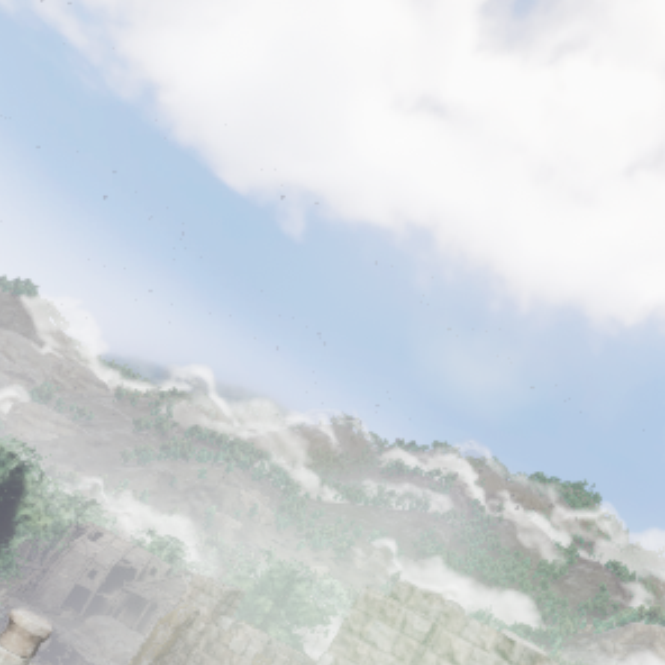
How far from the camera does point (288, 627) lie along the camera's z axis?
70.3 meters

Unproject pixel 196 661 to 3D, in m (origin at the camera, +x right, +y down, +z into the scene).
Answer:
(-4.04, 10.32, 21.95)

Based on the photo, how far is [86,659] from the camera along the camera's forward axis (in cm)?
6297

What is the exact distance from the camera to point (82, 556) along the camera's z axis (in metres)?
80.5

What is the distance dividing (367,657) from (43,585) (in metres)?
78.2

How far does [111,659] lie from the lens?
63.4 m

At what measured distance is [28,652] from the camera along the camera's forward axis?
384 inches

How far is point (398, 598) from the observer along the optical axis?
11.0 m

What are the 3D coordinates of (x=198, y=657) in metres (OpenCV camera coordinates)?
(-3.98, 10.21, 22.01)

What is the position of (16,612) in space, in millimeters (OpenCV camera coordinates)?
(-4019, 3771, 9824)

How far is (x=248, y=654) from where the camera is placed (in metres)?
22.0

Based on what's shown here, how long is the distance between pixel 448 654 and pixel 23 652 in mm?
5783

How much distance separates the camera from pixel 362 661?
10327 millimetres

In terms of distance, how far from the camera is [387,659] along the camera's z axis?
10199mm
